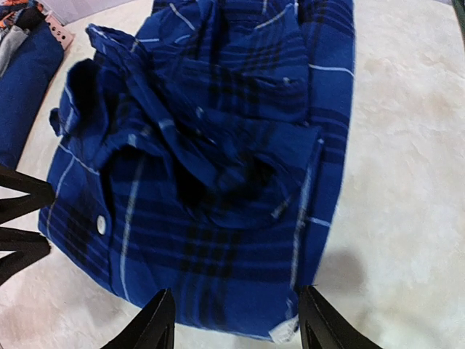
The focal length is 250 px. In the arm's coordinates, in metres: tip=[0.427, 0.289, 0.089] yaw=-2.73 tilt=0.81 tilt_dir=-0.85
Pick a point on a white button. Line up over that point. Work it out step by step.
White button: at (100, 219)
Going straight down, the gripper lands at: (253, 291)
Gap right in the image ≈ -0.106 m
Gap up in the image ≈ 0.042 m
Image right, in the arm's axes = (cos(yaw), sin(yaw)) = (cos(-2.73), sin(-2.73)) = (-0.916, -0.400)
Image up, in the arm's axes = (-sin(yaw), cos(yaw)) = (0.400, -0.916)
Move = gap right · image right + gap up · image up = -0.106 · (-0.916, -0.400) + 0.042 · (0.400, -0.916) = (0.114, 0.004) m
Target = tip + move = (0.427, 0.289) + (0.114, 0.004) = (0.541, 0.293) m
Distance to move = √(0.114² + 0.004²) = 0.114 m
Already lined up (within 0.02 m)? 0.114 ≥ 0.02, so no
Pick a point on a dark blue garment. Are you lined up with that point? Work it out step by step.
Dark blue garment: at (202, 126)
Going straight down, the gripper lands at: (253, 291)
Gap right in the image ≈ -0.023 m
Gap up in the image ≈ 0.091 m
Image right, in the arm's axes = (cos(yaw), sin(yaw)) = (cos(-2.73), sin(-2.73)) = (-0.916, -0.400)
Image up, in the arm's axes = (-sin(yaw), cos(yaw)) = (0.400, -0.916)
Move = gap right · image right + gap up · image up = -0.023 · (-0.916, -0.400) + 0.091 · (0.400, -0.916) = (0.057, -0.074) m
Target = tip + move = (0.427, 0.289) + (0.057, -0.074) = (0.484, 0.215) m
Distance to move = √(0.057² + (-0.074)²) = 0.093 m
Lined up (within 0.02 m)? 0.093 ≥ 0.02, so no
